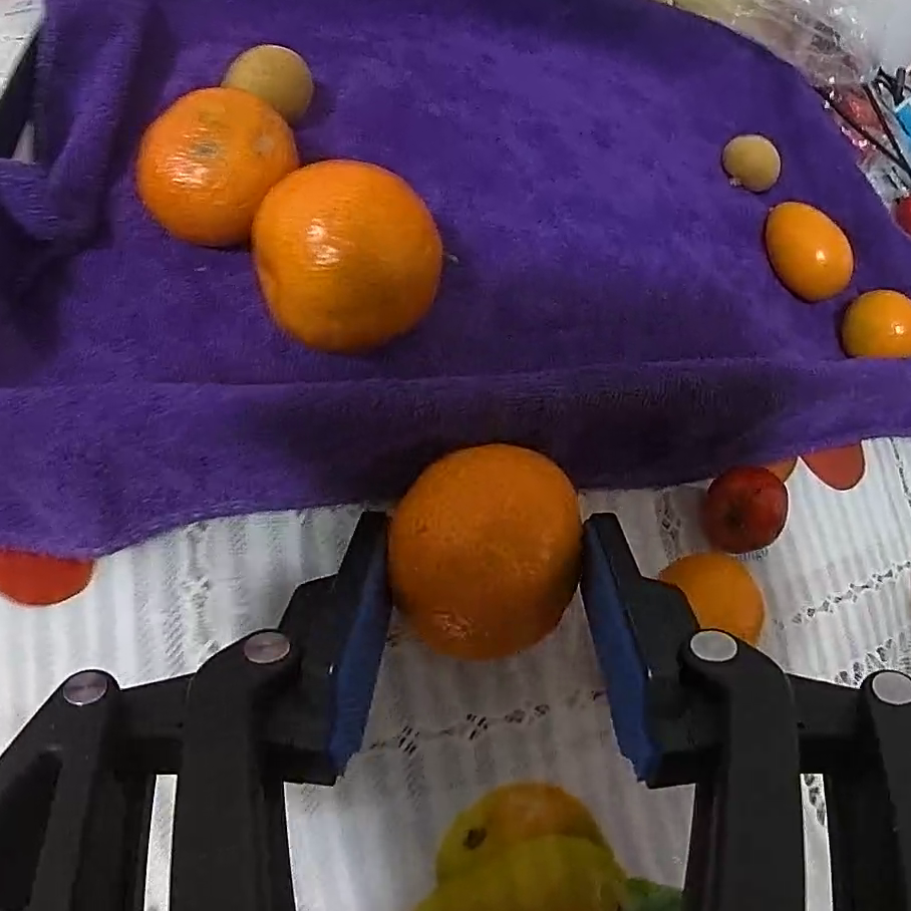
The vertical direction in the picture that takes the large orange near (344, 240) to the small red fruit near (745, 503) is down.
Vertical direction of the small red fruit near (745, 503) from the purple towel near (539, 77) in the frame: down
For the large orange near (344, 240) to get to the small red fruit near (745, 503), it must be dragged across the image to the right.
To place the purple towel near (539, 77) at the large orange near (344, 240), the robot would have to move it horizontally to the left in the image.
